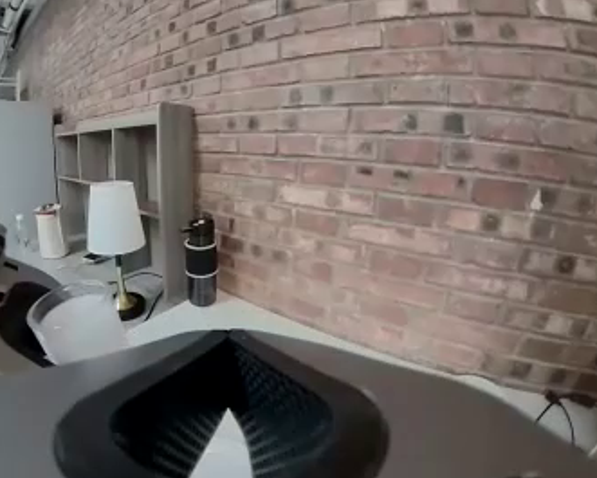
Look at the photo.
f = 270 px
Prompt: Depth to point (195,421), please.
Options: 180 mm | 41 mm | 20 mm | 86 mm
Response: 86 mm

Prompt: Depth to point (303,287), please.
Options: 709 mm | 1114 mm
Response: 709 mm

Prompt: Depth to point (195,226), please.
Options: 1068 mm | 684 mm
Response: 684 mm

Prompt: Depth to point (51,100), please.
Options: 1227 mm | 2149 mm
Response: 1227 mm

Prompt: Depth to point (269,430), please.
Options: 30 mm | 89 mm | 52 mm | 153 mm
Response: 89 mm

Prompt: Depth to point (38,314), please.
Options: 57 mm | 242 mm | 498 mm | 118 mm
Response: 118 mm

